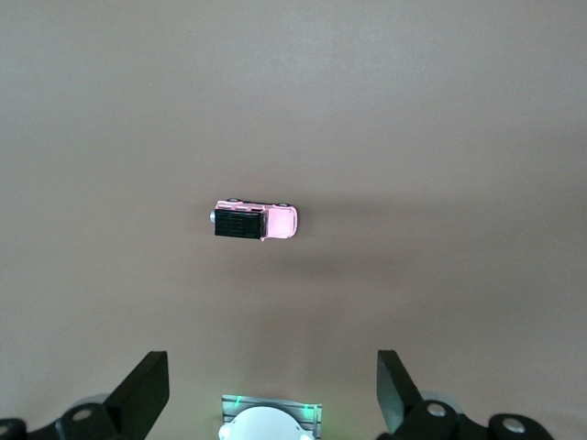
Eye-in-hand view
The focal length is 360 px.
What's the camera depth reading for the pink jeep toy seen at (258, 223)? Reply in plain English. Estimated at 52.7 cm.
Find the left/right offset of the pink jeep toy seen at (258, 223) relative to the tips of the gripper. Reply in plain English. That's 4.7 cm to the left.
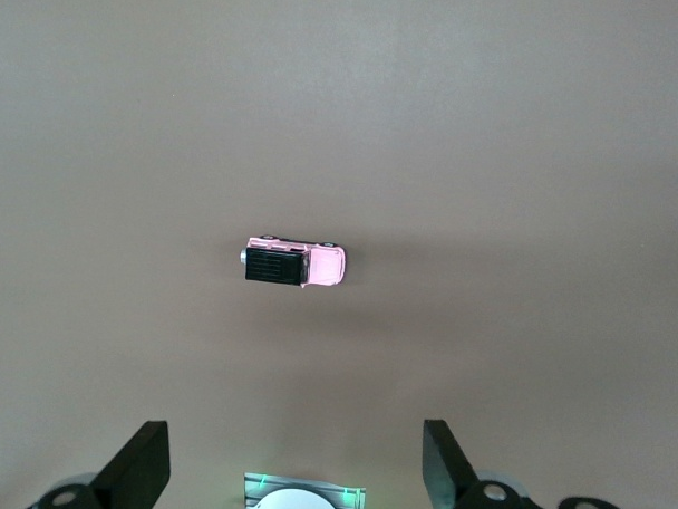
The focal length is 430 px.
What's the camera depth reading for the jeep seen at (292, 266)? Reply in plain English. Estimated at 53.0 cm.
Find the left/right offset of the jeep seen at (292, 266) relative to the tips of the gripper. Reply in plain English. That's 2.9 cm to the left.
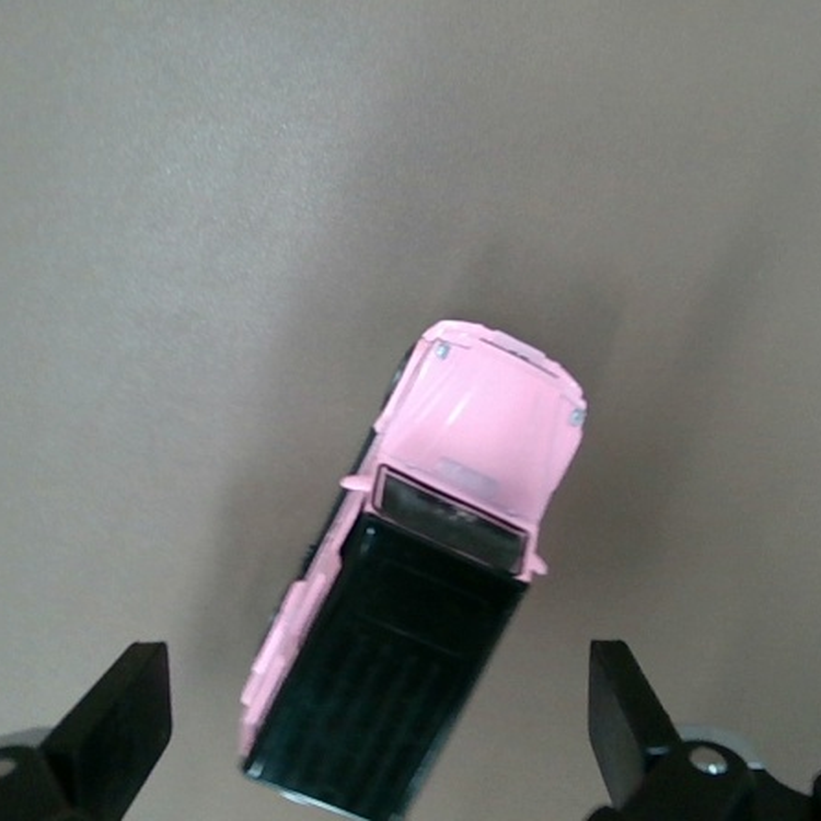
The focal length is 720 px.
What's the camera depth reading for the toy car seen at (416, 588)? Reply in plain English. Estimated at 16.4 cm.
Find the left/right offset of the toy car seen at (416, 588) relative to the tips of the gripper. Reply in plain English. That's 0.8 cm to the right.
